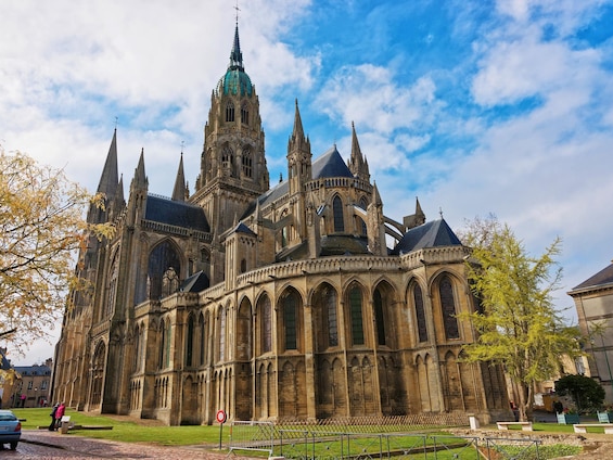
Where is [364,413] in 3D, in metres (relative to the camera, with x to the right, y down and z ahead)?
(3.09, 9.91, 25.71)

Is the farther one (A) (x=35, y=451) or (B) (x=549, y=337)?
(B) (x=549, y=337)

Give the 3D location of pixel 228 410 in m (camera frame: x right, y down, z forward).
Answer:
(-4.97, 11.47, 30.24)

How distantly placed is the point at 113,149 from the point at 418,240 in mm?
62416

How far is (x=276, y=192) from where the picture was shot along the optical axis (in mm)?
47945

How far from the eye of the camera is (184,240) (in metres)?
49.7

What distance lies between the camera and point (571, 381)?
29383 millimetres

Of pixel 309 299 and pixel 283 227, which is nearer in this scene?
pixel 309 299

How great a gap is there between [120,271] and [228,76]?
3143 cm

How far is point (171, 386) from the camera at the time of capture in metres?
34.3

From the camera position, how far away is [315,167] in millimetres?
43226

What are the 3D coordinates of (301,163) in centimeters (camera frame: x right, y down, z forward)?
(-46, -558, 3981)

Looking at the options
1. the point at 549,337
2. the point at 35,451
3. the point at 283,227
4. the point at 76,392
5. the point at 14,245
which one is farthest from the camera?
the point at 76,392

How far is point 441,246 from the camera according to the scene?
91.4 ft

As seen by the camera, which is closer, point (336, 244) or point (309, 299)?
point (309, 299)

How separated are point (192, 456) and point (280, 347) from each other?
1600 cm

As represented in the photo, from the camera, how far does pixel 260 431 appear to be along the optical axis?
16098mm

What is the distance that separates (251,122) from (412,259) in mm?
38268

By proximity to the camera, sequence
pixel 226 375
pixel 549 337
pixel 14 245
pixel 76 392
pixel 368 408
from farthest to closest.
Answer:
pixel 76 392 > pixel 226 375 > pixel 368 408 > pixel 549 337 > pixel 14 245

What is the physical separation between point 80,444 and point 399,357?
17.3 metres

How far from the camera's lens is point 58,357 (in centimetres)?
6442

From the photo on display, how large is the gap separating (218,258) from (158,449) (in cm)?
2466

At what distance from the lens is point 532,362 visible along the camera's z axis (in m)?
21.9
